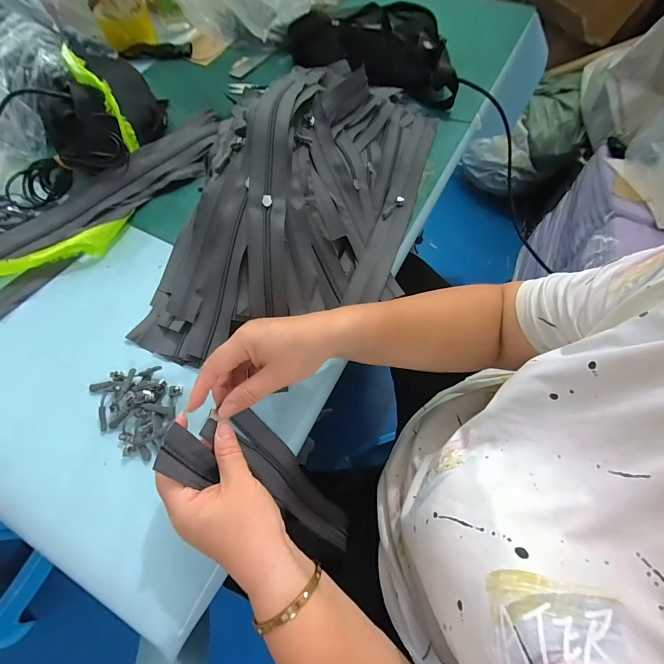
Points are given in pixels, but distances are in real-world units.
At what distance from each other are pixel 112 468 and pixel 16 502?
7.9cm

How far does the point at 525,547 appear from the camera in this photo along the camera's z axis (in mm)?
198

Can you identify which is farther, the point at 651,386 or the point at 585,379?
the point at 585,379

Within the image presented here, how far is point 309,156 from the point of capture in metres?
0.399

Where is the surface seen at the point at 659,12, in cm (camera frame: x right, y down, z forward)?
(124.7, -122.0, 129.9)

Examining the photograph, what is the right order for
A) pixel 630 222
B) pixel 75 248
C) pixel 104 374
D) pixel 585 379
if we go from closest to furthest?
pixel 585 379
pixel 104 374
pixel 75 248
pixel 630 222

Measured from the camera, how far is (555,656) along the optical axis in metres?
0.154

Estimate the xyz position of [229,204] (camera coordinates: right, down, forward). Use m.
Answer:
(-0.112, -0.139, 0.367)

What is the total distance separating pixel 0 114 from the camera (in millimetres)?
444

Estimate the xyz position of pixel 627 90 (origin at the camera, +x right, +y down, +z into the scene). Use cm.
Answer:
(89.9, -73.3, 103.2)

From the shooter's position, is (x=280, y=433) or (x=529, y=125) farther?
(x=529, y=125)

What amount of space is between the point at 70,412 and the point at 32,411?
0.039 meters

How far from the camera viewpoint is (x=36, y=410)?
344 millimetres

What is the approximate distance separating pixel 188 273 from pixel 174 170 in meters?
0.212

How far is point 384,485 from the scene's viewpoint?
40.9 cm

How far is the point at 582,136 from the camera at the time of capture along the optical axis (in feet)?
3.992

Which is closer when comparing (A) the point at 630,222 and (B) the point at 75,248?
(B) the point at 75,248

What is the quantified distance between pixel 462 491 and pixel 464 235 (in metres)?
1.355

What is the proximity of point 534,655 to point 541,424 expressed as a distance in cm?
14.0

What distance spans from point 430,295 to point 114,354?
0.354 metres

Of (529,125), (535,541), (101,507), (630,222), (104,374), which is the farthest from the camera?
(529,125)

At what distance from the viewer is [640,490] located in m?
0.183

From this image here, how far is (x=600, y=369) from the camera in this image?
0.731 feet
